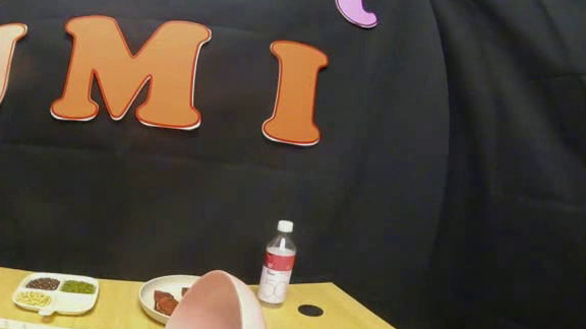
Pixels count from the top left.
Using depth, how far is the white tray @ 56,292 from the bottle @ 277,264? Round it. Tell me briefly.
They're about 42 cm apart.
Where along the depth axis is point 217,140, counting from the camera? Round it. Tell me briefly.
73 cm.
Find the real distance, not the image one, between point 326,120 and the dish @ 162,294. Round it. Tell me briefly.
The distance is about 60 cm.
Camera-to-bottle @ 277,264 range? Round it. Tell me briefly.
It's about 60 cm away.
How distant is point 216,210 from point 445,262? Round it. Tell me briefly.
It comes to 71 cm.
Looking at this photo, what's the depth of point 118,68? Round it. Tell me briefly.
Roughly 65 cm.
